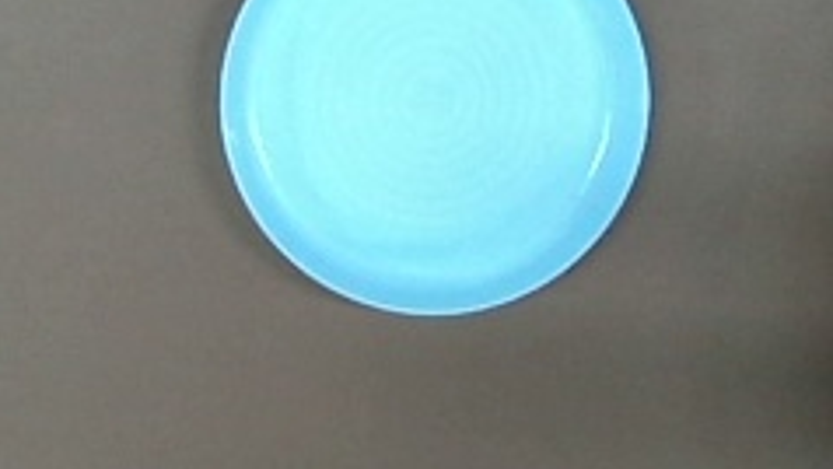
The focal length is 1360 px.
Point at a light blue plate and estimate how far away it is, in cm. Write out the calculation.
Position in the image: (439, 78)
Edge pixels: (222, 101), (649, 101)
Span in pixels = 649 - 222 = 427 px
Real span ≈ 18.6 cm
Depth = focal length · real span / span in pixels = 1360 · 18.6 / 427 = 59.2 cm
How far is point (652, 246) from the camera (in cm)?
61.2
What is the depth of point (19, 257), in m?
0.60
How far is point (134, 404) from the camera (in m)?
0.61
